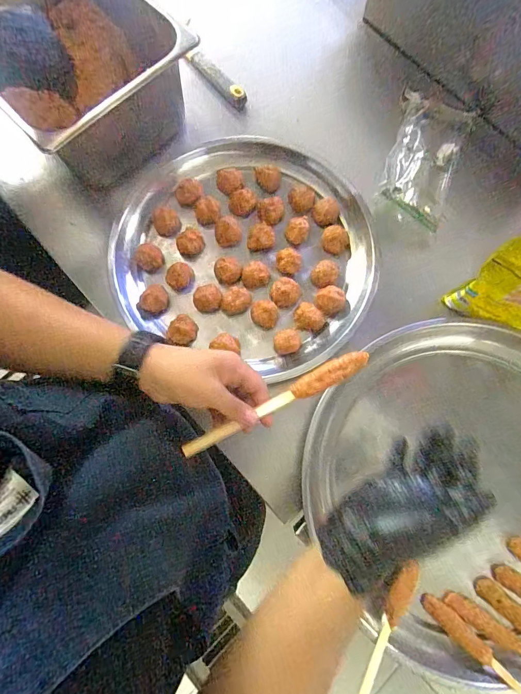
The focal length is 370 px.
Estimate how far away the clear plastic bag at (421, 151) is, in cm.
57.4
